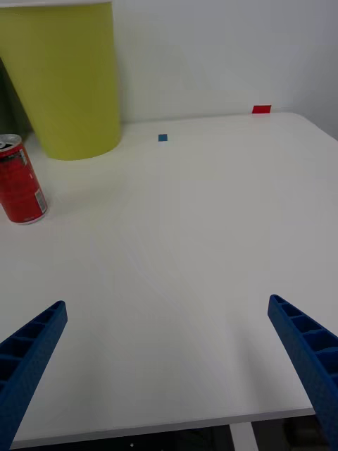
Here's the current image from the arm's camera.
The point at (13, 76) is 14.3 centimeters above the work surface.
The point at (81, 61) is 15.9 centimeters above the work surface.
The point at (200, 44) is 15.4 centimeters above the work surface.
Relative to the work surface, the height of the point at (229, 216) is 0.0 centimeters.
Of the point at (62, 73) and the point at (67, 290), the point at (67, 290) is lower.
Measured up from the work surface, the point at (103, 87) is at 11.5 centimeters.
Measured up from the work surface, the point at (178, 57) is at 13.2 centimeters.
